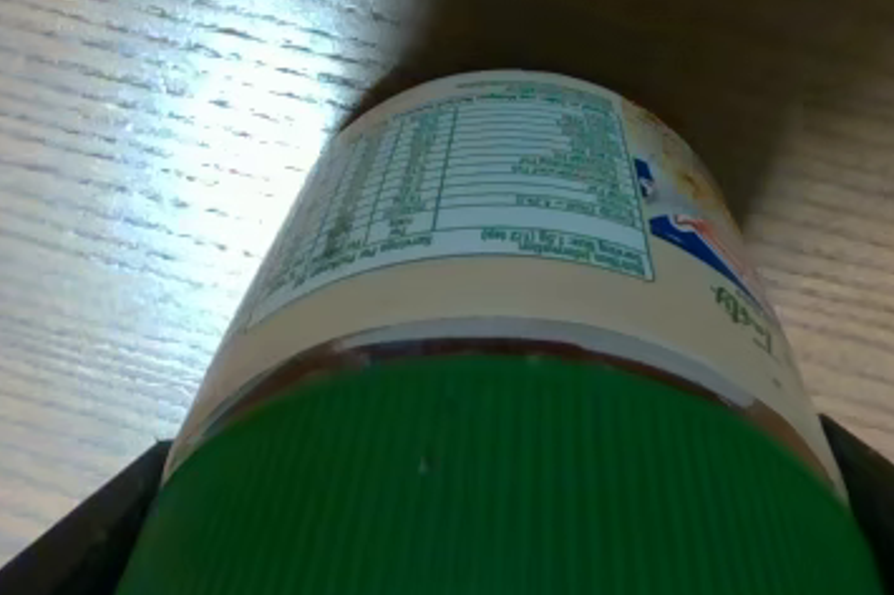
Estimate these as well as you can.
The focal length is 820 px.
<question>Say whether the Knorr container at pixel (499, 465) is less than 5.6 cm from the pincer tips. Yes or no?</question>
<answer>Yes</answer>
